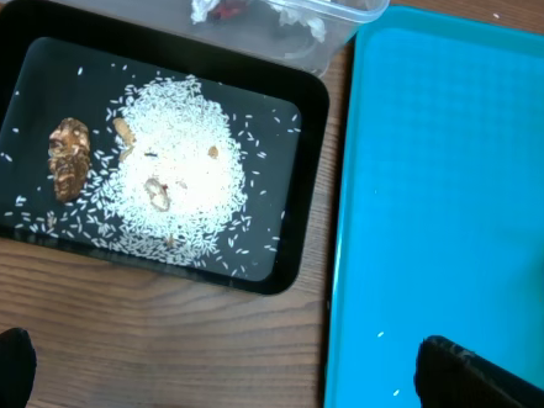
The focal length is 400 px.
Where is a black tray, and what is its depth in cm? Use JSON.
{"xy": [131, 46], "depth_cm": 33.8}
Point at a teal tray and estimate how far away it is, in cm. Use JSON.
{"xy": [485, 109], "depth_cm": 39.4}
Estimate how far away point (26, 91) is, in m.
0.334
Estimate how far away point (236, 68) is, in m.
0.341
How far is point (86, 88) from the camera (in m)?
0.341
